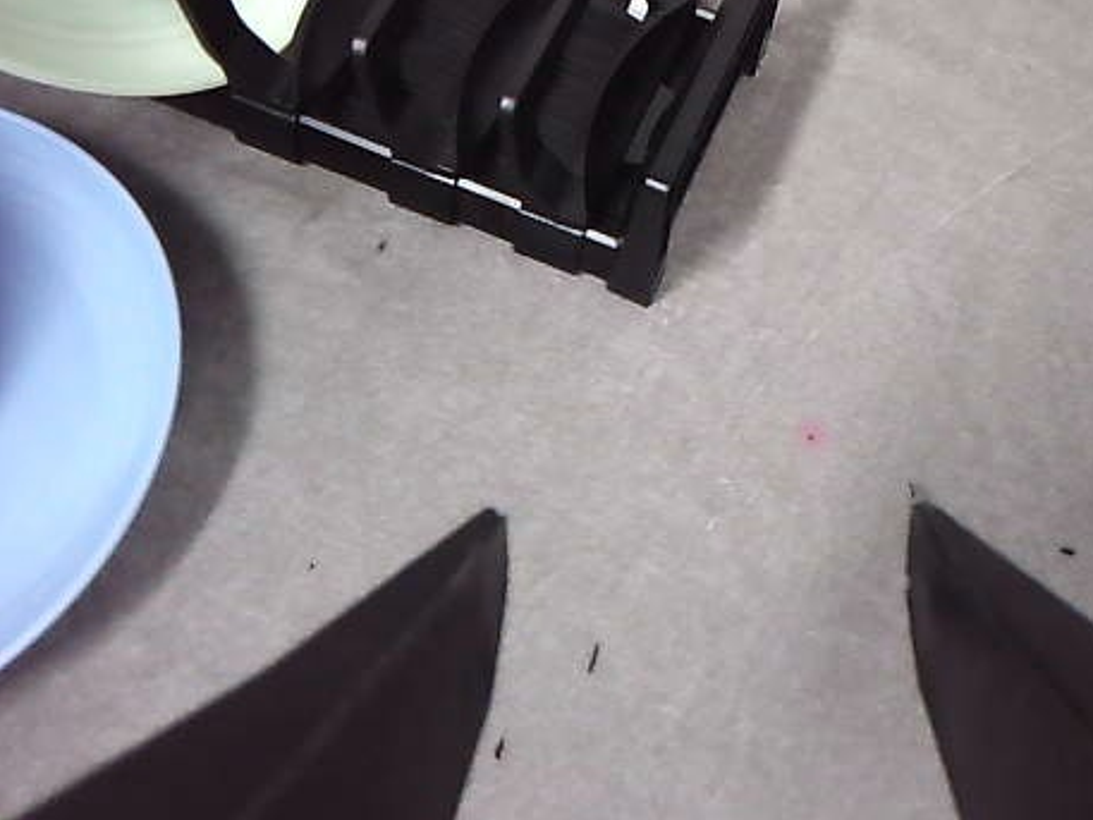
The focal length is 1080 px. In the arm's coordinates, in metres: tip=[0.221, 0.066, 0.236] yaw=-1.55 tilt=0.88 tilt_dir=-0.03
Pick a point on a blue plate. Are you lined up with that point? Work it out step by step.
Blue plate: at (51, 328)
Going straight down, the gripper lands at: (654, 753)
Error right in the image ≈ -0.193 m
Error up in the image ≈ 0.118 m
Image right, in the arm's axes = (cos(yaw), sin(yaw)) = (cos(-1.55), sin(-1.55)) = (0.021, -1.000)
Image up, in the arm's axes = (-sin(yaw), cos(yaw)) = (1.000, 0.021)
Move = error right * image right + error up * image up = -0.193 * (0.021, -1.000) + 0.118 * (1.000, 0.021) = (0.114, 0.195) m
New position = tip + move = (0.221, 0.066) + (0.114, 0.195) = (0.335, 0.261) m
Distance to move = sqrt(0.114^2 + 0.195^2) = 0.226 m
Lined up (within 0.02 m)? 0.226 >= 0.02, so no
